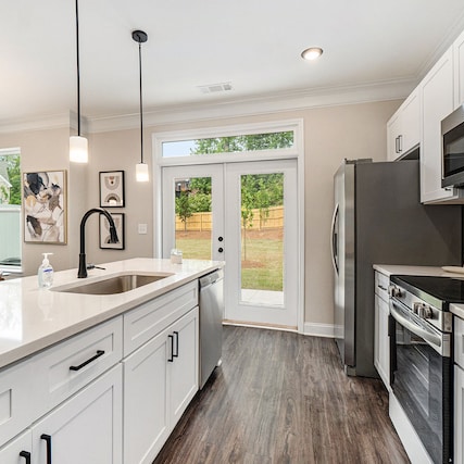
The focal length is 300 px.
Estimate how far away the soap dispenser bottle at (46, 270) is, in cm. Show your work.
Edge pixels: (45, 252), (45, 287)
True span ≈ 17.6 cm
Apparent span = 287 - 252 = 35 px
Depth = focal length · true span / apparent span = 300 · 17.6 / 35 = 150.9 cm
